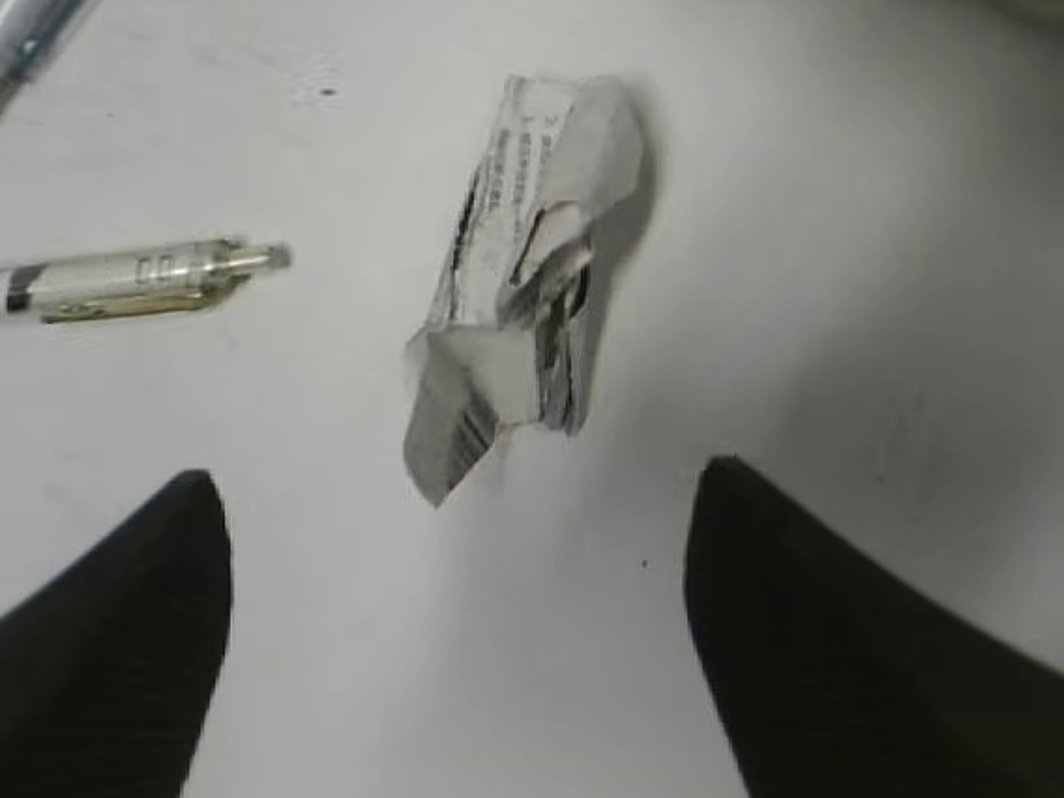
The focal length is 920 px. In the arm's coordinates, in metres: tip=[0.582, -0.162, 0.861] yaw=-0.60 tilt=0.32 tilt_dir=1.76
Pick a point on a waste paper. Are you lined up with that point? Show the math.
Waste paper: pixel (521, 287)
Spot straight below the gripper: (535, 398)
Gap right in the picture ≈ 0.000 m
Gap up in the picture ≈ 0.025 m
Picture right, in the arm's axes = (cos(yaw), sin(yaw)) = (cos(-0.60), sin(-0.60)) = (0.825, -0.565)
Picture up, in the arm's axes = (-sin(yaw), cos(yaw)) = (0.565, 0.825)
Move = gap right × picture right + gap up × picture up = 0.000 × (0.825, -0.565) + 0.025 × (0.565, 0.825) = (0.014, 0.021) m
Target = tip + move = (0.582, -0.162) + (0.014, 0.021) = (0.596, -0.141) m
Length of the move = √(0.014² + 0.021²) = 0.025 m
Lined up (within 0.02 m)? 0.025 ≥ 0.02, so no
